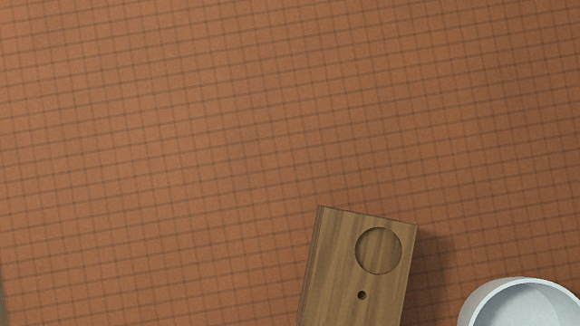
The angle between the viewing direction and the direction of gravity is 3°.
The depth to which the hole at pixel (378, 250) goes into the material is 0.6 cm.
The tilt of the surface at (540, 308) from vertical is 90°.
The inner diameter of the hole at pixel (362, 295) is 0.5 cm.
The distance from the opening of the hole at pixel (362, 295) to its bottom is 0.7 cm.
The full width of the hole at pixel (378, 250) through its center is 2.8 cm.
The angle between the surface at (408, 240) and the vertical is 90°.
